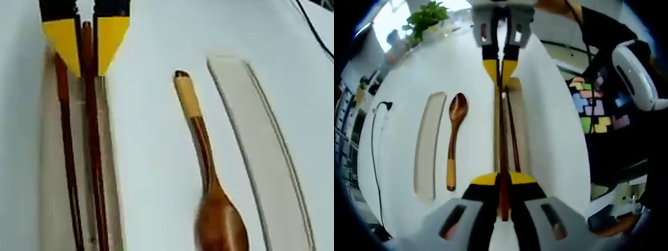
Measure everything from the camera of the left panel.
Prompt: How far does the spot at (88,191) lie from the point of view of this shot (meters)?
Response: About 0.171 m.

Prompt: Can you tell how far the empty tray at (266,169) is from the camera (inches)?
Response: About 8.9 in.

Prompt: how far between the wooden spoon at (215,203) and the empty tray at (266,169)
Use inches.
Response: About 2.9 in.

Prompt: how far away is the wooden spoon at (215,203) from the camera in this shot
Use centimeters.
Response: About 18.5 cm.

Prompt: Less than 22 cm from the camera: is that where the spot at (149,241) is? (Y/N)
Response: Y.

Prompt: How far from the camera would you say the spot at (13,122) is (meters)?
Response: About 0.183 m.

